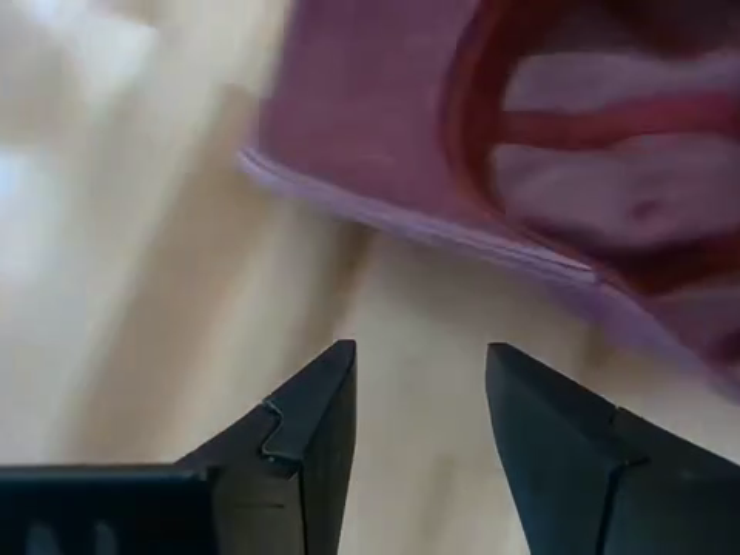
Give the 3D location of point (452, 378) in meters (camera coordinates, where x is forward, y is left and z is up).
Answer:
(0.184, -0.031, -0.037)

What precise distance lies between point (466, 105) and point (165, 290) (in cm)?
14.3

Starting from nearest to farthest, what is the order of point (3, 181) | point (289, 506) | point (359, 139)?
point (289, 506), point (359, 139), point (3, 181)

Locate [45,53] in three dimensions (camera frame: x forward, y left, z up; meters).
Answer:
(0.240, 0.154, 0.107)

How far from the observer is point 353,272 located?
19.8cm

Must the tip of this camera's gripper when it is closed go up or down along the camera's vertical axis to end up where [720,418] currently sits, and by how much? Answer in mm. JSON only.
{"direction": "down", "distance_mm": 29}

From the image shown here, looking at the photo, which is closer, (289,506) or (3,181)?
(289,506)

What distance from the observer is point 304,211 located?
206 mm

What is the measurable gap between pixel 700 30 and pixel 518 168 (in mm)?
91

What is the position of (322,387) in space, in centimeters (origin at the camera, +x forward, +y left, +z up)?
(8.2, 0.8, -1.8)

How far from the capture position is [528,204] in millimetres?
190

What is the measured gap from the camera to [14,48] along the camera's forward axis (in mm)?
243

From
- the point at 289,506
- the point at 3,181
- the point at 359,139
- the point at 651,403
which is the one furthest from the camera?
the point at 3,181

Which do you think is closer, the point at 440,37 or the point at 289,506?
the point at 289,506

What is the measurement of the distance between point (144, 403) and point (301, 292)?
0.07 meters

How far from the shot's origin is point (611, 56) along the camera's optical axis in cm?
19.7

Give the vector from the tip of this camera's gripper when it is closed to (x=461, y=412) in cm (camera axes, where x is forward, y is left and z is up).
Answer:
(7.2, -2.0, -2.9)

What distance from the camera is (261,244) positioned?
205 millimetres

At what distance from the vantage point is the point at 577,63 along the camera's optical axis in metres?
0.20

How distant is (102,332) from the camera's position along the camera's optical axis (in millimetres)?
206

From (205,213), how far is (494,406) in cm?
15.6

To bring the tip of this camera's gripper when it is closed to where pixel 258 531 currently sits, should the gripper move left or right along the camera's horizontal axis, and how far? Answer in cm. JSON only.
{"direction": "left", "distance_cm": 2.4}

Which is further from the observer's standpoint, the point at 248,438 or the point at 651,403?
the point at 651,403

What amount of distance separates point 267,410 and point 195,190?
0.16 metres

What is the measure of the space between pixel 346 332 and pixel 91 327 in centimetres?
10.6

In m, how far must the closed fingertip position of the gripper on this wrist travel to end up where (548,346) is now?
0.09

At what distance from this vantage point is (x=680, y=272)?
178 mm
